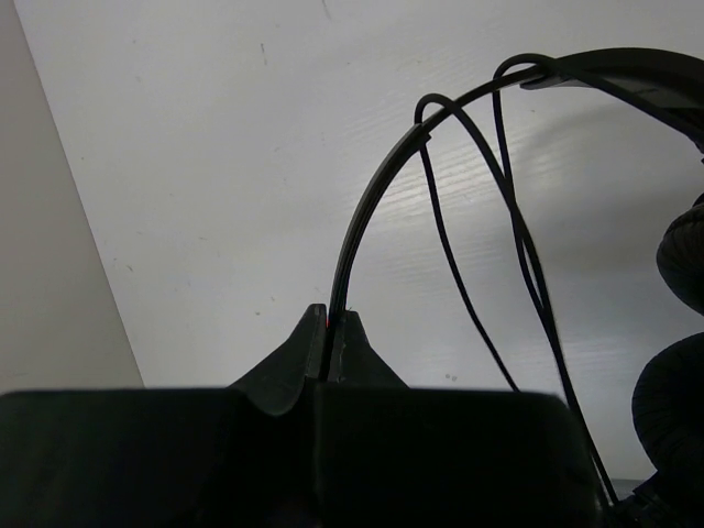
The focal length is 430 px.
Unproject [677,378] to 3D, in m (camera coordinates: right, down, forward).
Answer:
(0.124, 0.042, 0.163)

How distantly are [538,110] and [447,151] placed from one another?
0.204ft

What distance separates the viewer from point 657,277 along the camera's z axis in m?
0.261

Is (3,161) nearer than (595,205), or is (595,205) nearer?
(595,205)

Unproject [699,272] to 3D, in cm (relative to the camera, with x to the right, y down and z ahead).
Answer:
(12.1, 0.1, 14.9)

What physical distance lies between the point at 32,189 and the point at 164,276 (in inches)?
6.75

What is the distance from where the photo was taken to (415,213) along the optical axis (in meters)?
0.322

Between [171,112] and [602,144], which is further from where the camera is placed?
[171,112]

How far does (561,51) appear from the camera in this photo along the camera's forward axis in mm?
258

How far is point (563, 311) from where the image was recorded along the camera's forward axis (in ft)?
0.952

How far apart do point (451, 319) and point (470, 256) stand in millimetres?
51

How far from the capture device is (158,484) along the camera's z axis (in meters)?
0.030

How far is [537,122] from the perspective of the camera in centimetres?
27.2

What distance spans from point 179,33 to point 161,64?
36 millimetres

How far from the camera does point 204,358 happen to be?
1.523ft

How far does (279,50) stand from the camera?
0.342 m

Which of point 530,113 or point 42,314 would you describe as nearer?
point 530,113

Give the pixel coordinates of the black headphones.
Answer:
[387,182]
